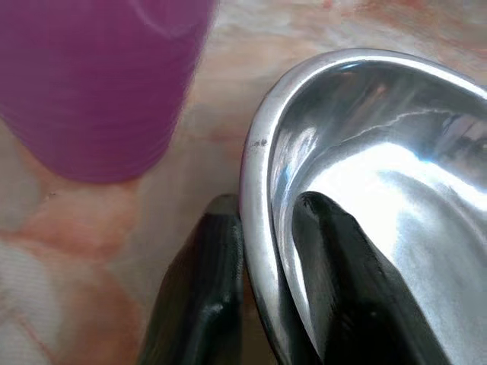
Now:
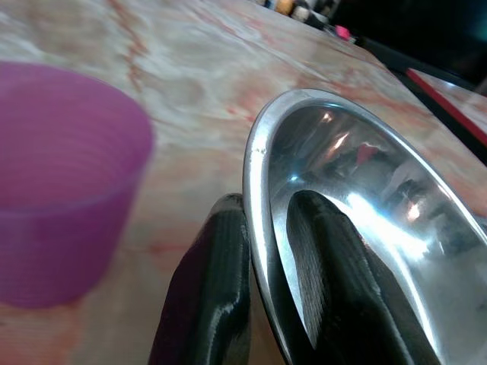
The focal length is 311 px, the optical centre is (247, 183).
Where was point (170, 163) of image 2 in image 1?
[233, 47]
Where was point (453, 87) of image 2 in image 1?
out of view
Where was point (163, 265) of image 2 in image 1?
[227, 155]
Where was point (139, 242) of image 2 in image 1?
[200, 129]
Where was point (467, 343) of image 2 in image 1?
out of view
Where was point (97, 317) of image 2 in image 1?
[155, 202]
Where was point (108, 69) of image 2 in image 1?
out of view
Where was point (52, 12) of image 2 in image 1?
out of view
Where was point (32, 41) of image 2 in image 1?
out of view
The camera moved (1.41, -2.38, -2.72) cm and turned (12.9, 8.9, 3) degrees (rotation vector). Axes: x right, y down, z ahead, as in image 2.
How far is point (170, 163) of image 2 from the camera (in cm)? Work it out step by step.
Same point in image 1: (233, 47)
Lens distortion: small
With the camera's turn undone = (233, 47) rotated by (-12.9, -8.9, -3) degrees = (181, 124)
Shift in y = 124 − 163 = -39 px
Pixels from centre = 124 − 183 = -59 px
Depth = (focal length × move down − pixels from centre × move ahead) ÷ shift = (311 × (-2.38) − (-59) × (-2.72)) ÷ (-39) = (-740.18 − 160.48) ÷ (-39) = -900.66 ÷ (-39) = 23.1 cm
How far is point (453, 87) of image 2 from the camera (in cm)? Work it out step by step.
Same point in image 1: out of view, so can't triangulate
Depth by eye ≈ 94.1 cm
